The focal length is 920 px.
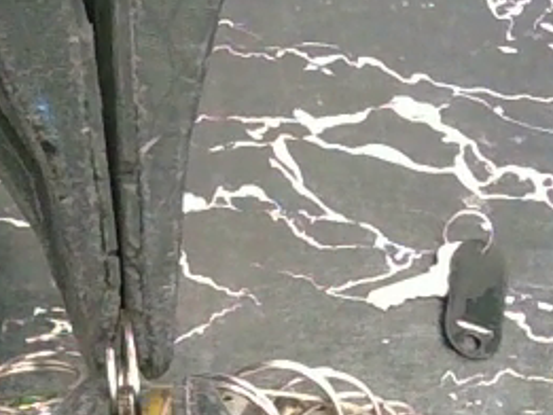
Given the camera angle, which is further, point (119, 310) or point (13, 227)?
point (13, 227)

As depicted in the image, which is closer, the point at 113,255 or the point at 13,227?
the point at 113,255

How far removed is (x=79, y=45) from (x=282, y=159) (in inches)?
9.32

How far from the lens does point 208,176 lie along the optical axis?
34.5 centimetres

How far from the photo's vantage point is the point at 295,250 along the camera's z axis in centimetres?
33.6

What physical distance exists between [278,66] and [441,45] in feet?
0.255

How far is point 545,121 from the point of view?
0.405 meters

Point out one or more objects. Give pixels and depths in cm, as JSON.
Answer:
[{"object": "black fob", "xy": [473, 303], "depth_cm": 34.0}]

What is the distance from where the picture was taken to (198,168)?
0.346m

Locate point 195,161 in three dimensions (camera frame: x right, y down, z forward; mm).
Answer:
(-31, -17, 348)

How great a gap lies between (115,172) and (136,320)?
2.5 cm

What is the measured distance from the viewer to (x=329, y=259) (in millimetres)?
339

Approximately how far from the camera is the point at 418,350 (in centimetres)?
32.7

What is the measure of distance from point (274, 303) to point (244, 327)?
0.048ft

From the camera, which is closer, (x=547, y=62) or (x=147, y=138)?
(x=147, y=138)

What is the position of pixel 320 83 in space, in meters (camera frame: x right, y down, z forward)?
(0.017, -0.050, 0.385)

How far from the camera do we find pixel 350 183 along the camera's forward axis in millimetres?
360

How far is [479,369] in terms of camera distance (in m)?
0.329
